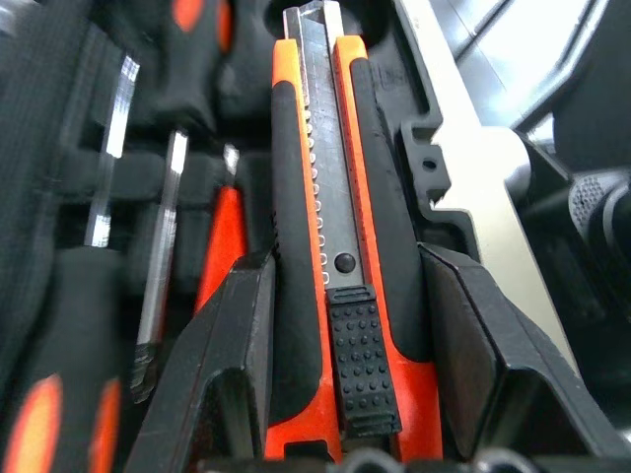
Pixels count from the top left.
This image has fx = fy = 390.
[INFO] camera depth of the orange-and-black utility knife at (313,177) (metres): 0.102
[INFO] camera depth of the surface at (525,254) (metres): 0.138
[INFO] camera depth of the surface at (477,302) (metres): 0.066
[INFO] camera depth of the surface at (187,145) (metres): 0.126
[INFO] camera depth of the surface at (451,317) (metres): 0.072
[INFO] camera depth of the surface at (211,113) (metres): 0.133
